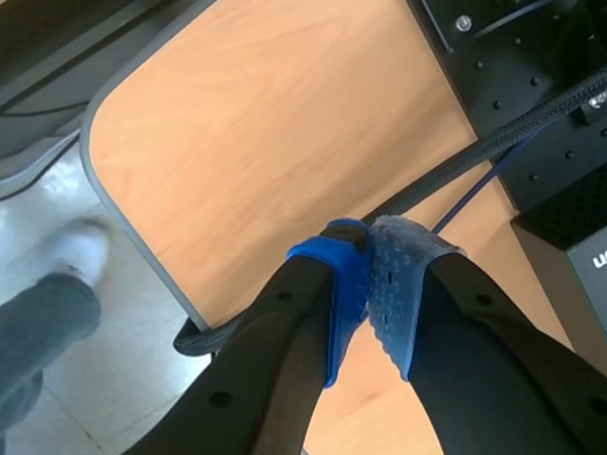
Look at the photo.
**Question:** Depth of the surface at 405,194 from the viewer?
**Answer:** 35.7 centimeters

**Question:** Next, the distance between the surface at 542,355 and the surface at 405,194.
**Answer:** 28.7 centimeters

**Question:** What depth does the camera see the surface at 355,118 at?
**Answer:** 36.1 centimeters

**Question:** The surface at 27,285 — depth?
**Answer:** 107.0 centimeters

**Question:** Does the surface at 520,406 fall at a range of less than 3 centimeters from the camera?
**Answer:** no

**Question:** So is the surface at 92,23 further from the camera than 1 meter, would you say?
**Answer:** no

